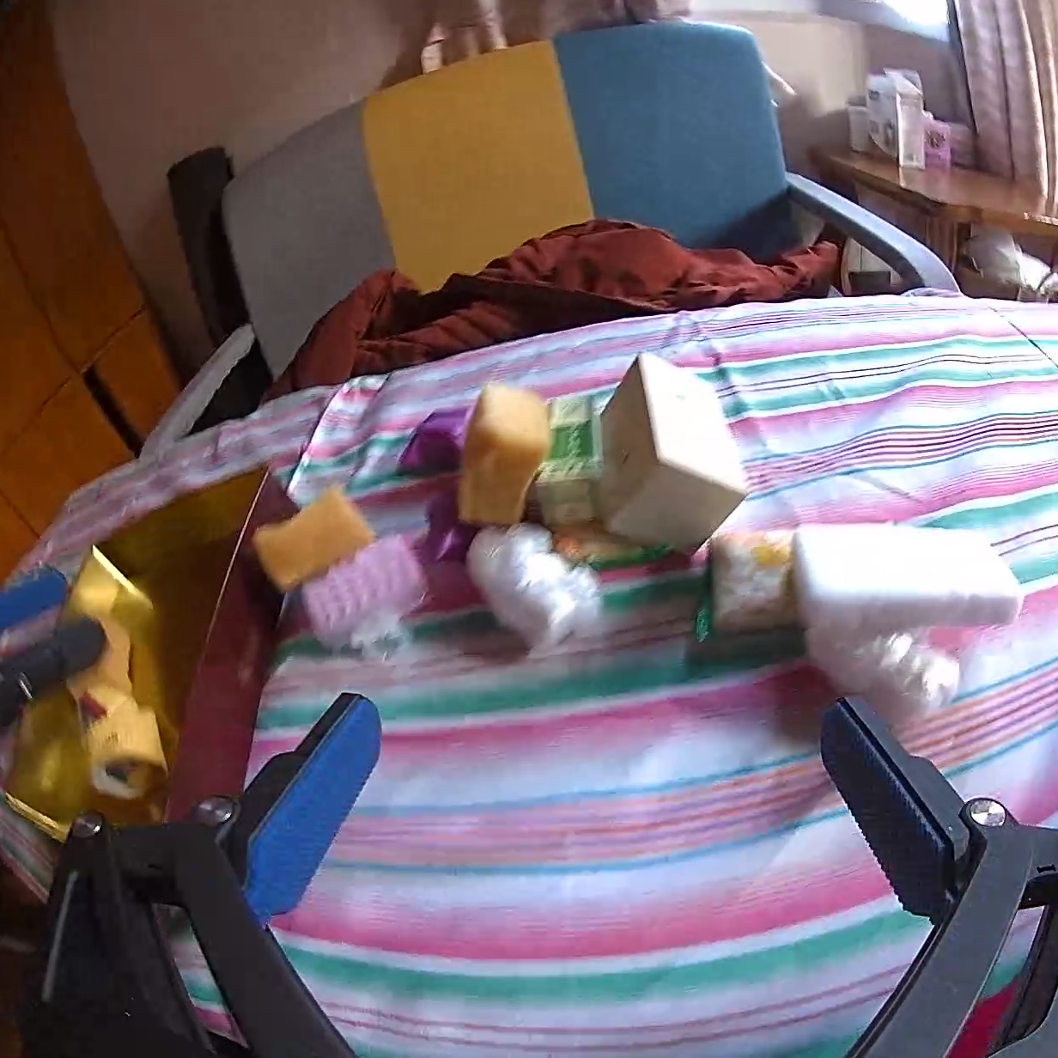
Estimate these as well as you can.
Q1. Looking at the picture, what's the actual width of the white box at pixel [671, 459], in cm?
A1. 7 centimeters.

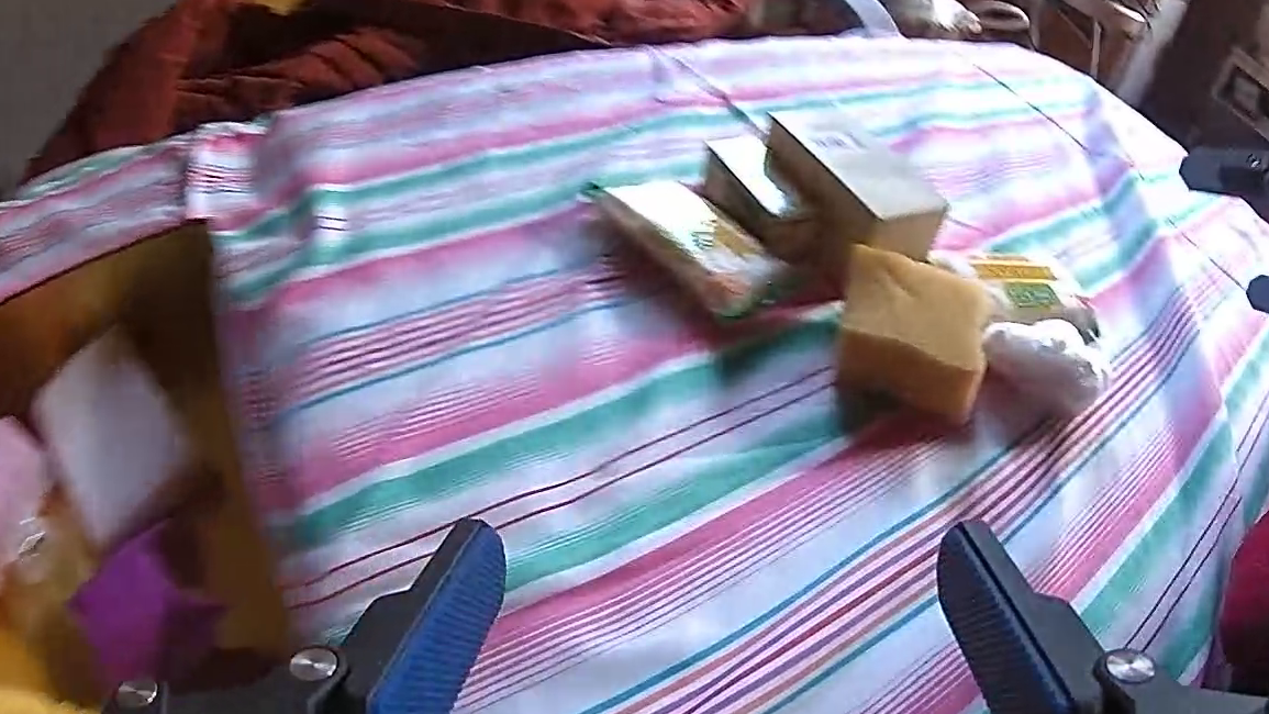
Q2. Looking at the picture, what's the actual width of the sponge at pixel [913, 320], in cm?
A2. 6 centimeters.

